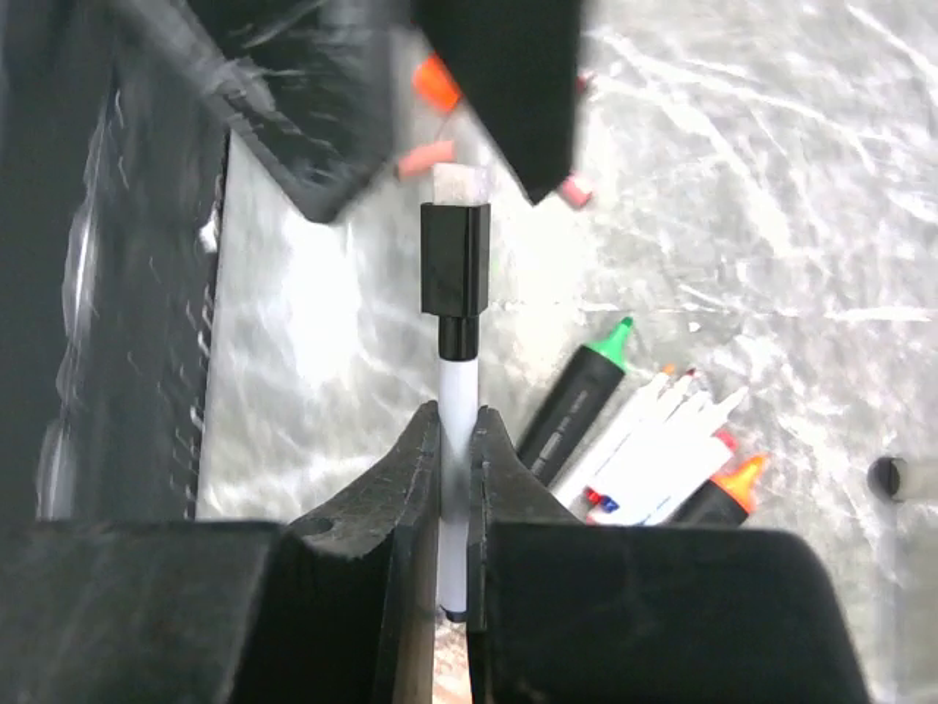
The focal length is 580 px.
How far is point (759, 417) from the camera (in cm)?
30.6
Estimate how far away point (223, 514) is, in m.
0.283
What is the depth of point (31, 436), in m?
0.277
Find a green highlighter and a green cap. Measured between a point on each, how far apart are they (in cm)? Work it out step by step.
Green highlighter: at (594, 373), depth ~ 28.7 cm
Green cap: at (610, 348), depth ~ 29.3 cm
Offset across the image ~ 1.5 cm
Depth offset = 29.3 - 28.7 = 0.6 cm
Total distance = sqrt(offset across the image**2 + depth offset**2) = sqrt(1.5**2 + 0.6**2) = 1.6 cm
